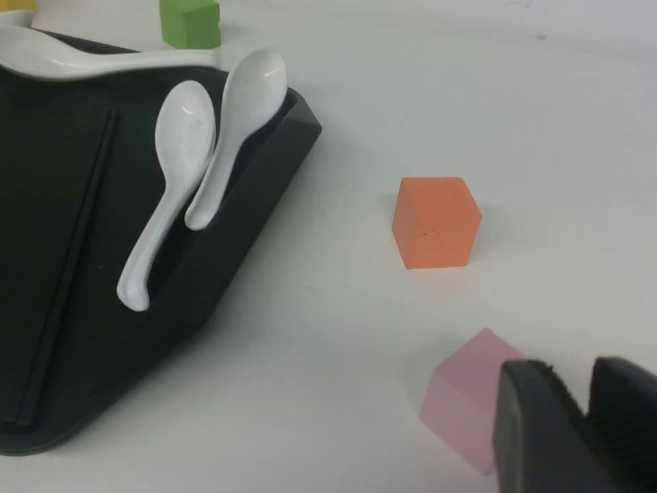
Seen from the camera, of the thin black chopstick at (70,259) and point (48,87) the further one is point (48,87).
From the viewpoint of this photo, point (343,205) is 36.1 cm away.
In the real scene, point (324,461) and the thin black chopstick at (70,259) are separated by 16.2 cm, point to point.
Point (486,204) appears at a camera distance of 37.1 cm.
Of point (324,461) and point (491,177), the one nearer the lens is point (324,461).
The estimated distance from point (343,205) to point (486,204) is 8.6 cm.
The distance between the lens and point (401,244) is 33.0 cm.
